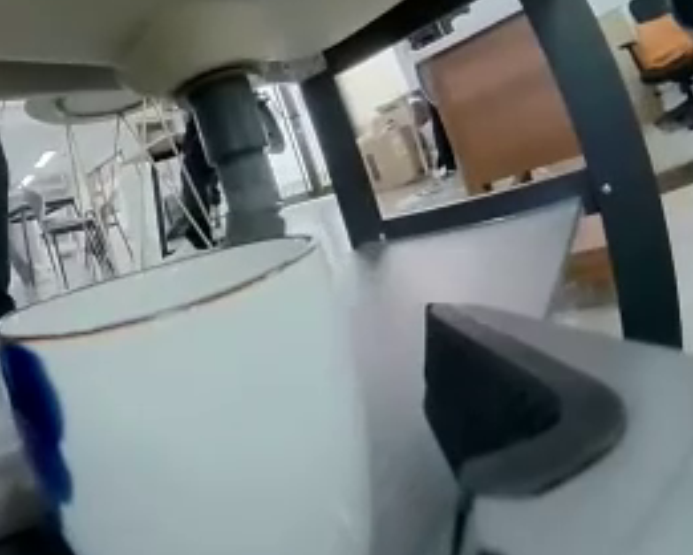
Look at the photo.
How far does the point at x=487, y=232 sit from the drain pipe seen at x=232, y=150 (centimetres)?

31.4 cm

Estimate depth: the drain pipe seen at x=232, y=150. Use centimetres.

21.1 cm

Is the point at x=234, y=62 nearer the camera than the point at x=468, y=54, or is it the reverse?

the point at x=234, y=62

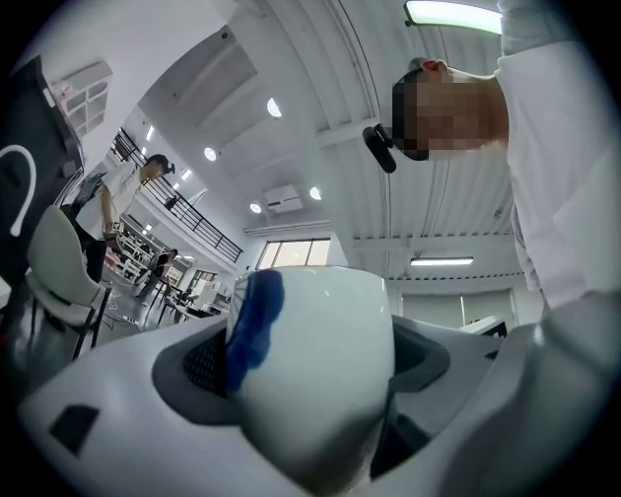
How far does the point at x=271, y=237 sit from the point at x=230, y=276 (centimetres)?

274.4 cm

Estimate depth: the point at x=345, y=237. Use centimetres.

232.5 cm

Is the point at x=230, y=276 nearer the camera than the point at x=194, y=159, or is it the reverse?

the point at x=194, y=159

